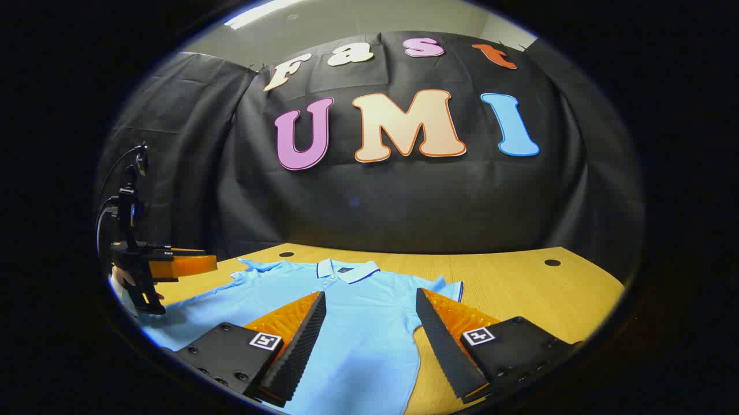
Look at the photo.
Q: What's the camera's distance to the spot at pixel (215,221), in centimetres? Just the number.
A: 68.9
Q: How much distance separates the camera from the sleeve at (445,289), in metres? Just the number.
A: 0.322
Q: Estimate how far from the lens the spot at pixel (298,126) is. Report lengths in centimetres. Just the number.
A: 62.4
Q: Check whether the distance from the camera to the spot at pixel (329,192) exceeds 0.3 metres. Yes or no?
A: yes
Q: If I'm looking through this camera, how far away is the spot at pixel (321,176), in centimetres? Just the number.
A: 63.7
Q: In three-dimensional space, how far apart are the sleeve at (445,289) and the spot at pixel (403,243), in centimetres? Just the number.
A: 29.4
